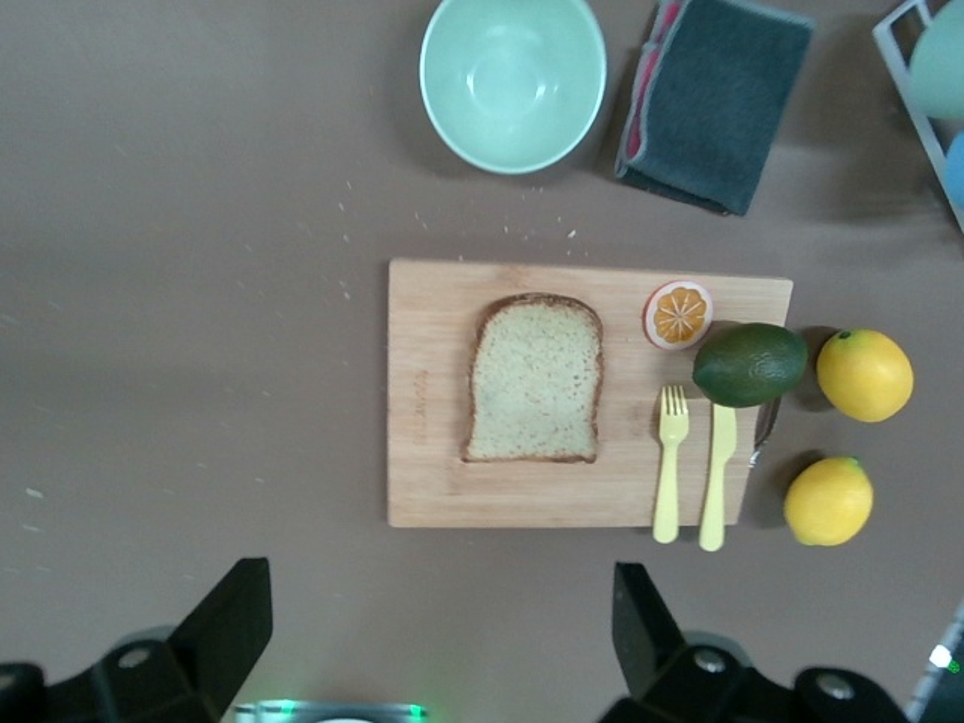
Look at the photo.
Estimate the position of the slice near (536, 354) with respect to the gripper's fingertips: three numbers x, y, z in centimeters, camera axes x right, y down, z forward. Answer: (5.2, -6.7, 30.5)
